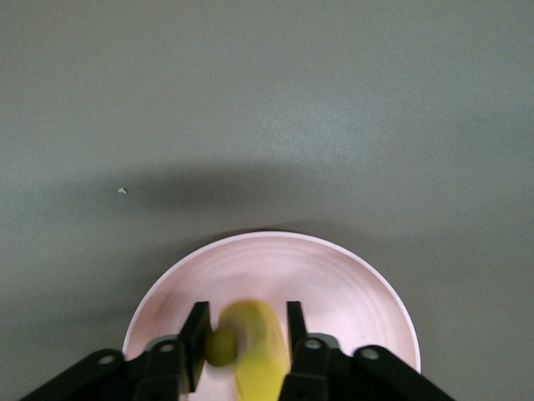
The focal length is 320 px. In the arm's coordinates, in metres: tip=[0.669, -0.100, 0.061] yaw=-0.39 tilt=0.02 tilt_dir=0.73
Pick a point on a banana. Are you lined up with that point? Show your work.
Banana: pixel (247, 338)
Where the gripper would land: (247, 318)
Offset right in the image ≈ 0.000 m
Offset up in the image ≈ -0.006 m
Image right, in the arm's axes = (cos(yaw), sin(yaw)) = (cos(-0.39), sin(-0.39)) = (0.925, -0.380)
Image up, in the arm's axes = (-sin(yaw), cos(yaw)) = (0.380, 0.925)
Move = offset right × image right + offset up × image up = 0.000 × (0.925, -0.380) + (-0.006) × (0.380, 0.925) = (-0.002, -0.006) m
New position = tip + move = (0.669, -0.100) + (-0.002, -0.006) = (0.667, -0.106) m
Distance to move = √((-0.002)² + (-0.006)²) = 0.006 m
Lined up (within 0.02 m)? 0.006 < 0.02, so yes
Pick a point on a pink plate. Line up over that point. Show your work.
Pink plate: pixel (277, 267)
Where the gripper would land: (247, 318)
Offset right in the image ≈ 0.018 m
Offset up in the image ≈ 0.009 m
Image right, in the arm's axes = (cos(yaw), sin(yaw)) = (cos(-0.39), sin(-0.39)) = (0.925, -0.380)
Image up, in the arm's axes = (-sin(yaw), cos(yaw)) = (0.380, 0.925)
Move = offset right × image right + offset up × image up = 0.018 × (0.925, -0.380) + 0.009 × (0.380, 0.925) = (0.020, 0.001) m
New position = tip + move = (0.669, -0.100) + (0.020, 0.001) = (0.689, -0.099) m
Distance to move = √(0.020² + 0.001²) = 0.02002 m
Lined up to begin with (within 0.02 m)? 0.02002 ≥ 0.02, so no
